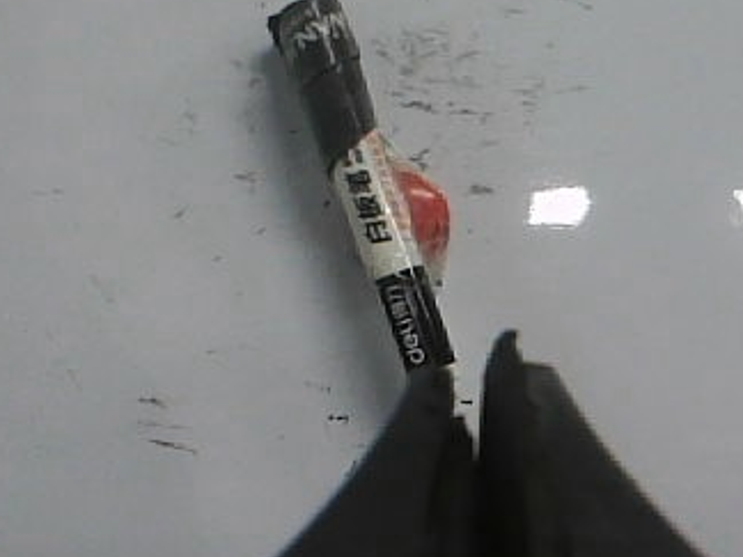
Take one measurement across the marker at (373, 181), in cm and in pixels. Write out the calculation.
Physical size ≈ 1.9 cm
Endpoints: (336, 197), (400, 171)
Apparent size = sqrt((400 - 336)^2 + (197 - 171)^2) = 69 px
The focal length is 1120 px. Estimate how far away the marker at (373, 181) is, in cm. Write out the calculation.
Depth = focal length * physical size / apparent size = 1120 * 1.9 / 69 = 30.8 cm
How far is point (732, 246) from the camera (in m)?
0.331
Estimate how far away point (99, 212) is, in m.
0.324
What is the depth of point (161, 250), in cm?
32.4
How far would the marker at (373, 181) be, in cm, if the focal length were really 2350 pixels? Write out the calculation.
Depth = focal length * physical size / apparent size = 2350 * 1.9 / 69 = 64.7 cm
